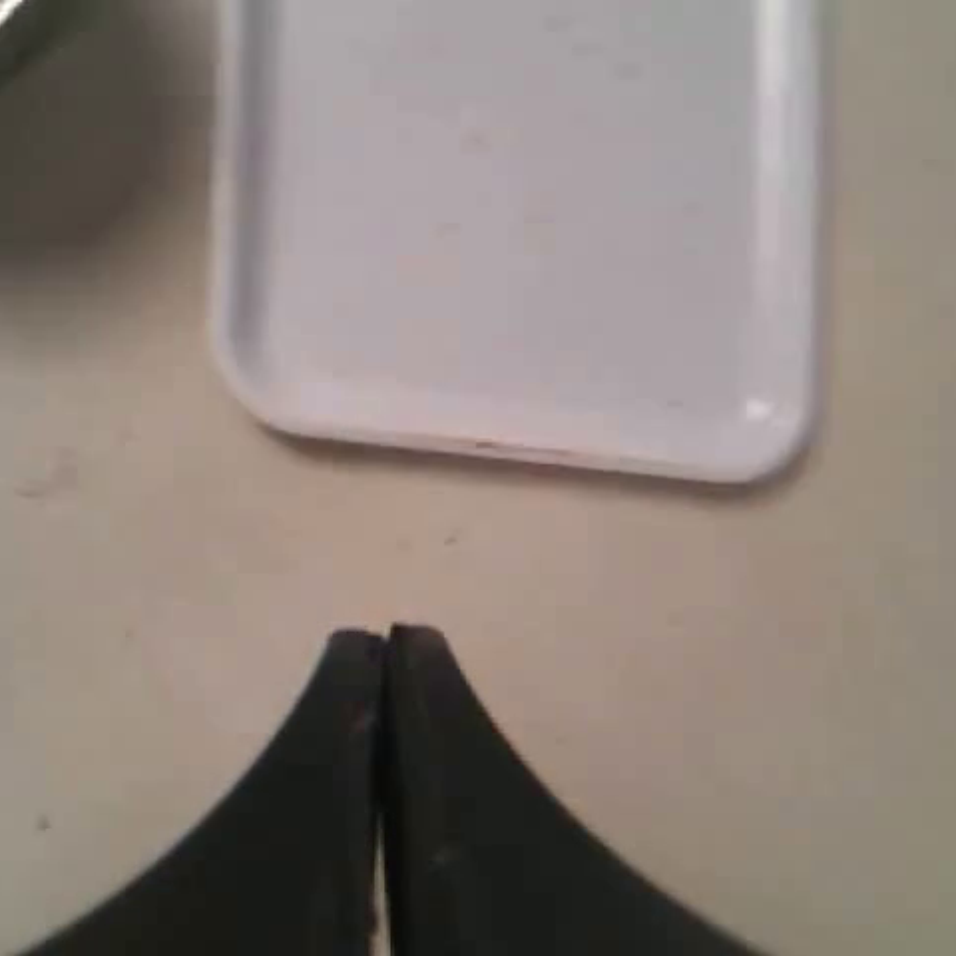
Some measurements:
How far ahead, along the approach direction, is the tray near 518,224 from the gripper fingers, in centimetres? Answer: 22.8 centimetres
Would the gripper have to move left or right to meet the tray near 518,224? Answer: right
